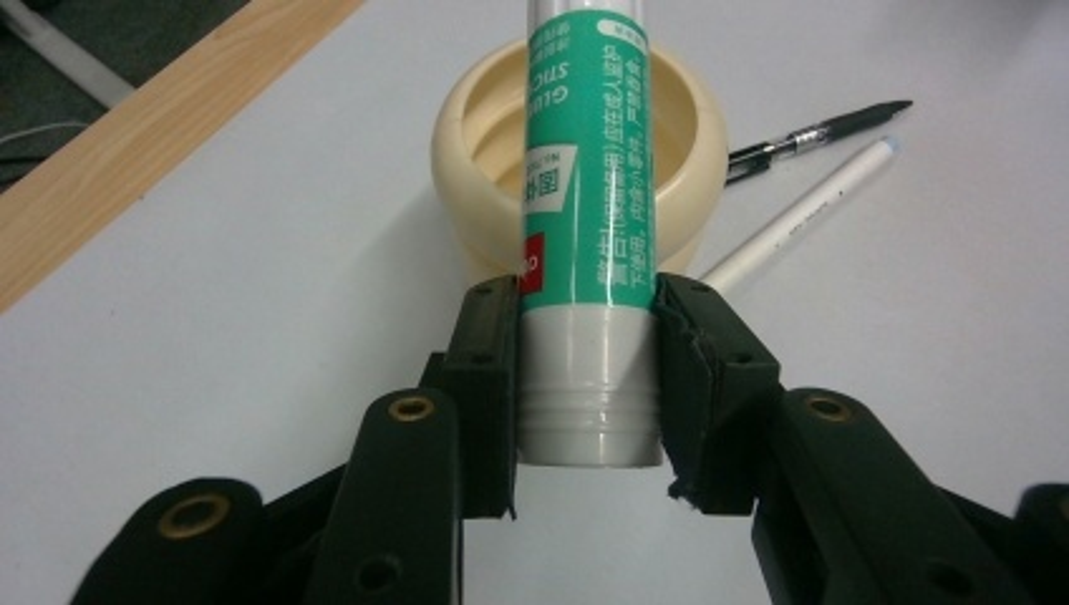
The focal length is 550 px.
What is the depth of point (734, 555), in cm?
21.3
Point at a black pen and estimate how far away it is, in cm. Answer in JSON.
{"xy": [747, 160], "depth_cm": 28.0}
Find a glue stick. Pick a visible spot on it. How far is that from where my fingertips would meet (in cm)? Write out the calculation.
Where the fingertips would meet: at (581, 339), depth ≈ 11.4 cm
Glue stick: at (588, 422), depth ≈ 8.8 cm
Ahead = object depth − fingertip depth = 8.8 − 11.4 = -2.6 cm
Right of the fingertips ≈ -0.1 cm
Down from the fingertips ≈ 1.2 cm
Straight-line distance = √(ahead² + right² + down²) = √((-2.6)² + (-0.1)² + 1.2²) = 2.9 cm
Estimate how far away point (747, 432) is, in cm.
7.5
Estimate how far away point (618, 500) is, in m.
0.224
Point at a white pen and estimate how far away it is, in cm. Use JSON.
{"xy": [767, 243], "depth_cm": 25.7}
